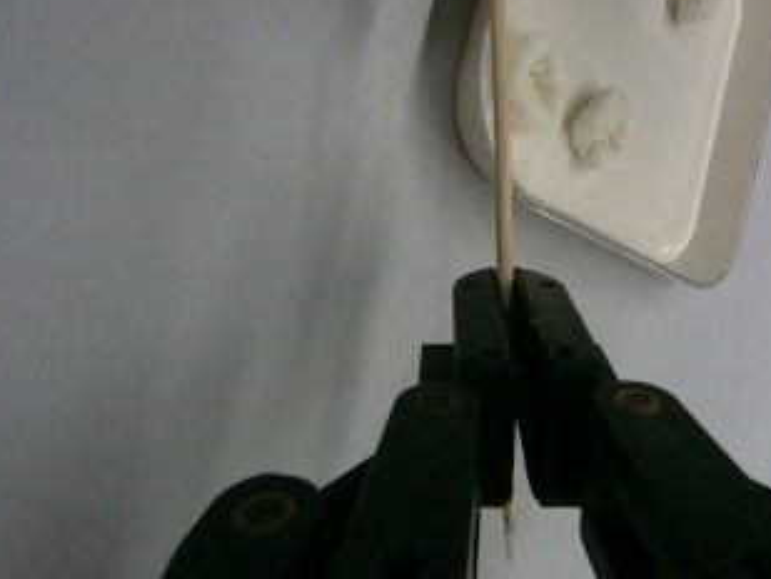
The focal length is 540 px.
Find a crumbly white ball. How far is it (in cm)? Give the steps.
Position in the image: (597, 136)
Edges: (582, 158), (626, 97)
Size in the image = √((626 − 582)² + (158 − 97)²) = 75 px
True size ≈ 2.4 cm
Distance from the camera = focal length × true size ÷ size in the image = 540 × 2.4 ÷ 75 = 17.3 cm
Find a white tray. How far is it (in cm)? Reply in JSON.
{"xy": [659, 205], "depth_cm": 20.6}
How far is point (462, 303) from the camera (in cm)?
9.1
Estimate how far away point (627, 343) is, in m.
0.21
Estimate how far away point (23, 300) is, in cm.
8.7
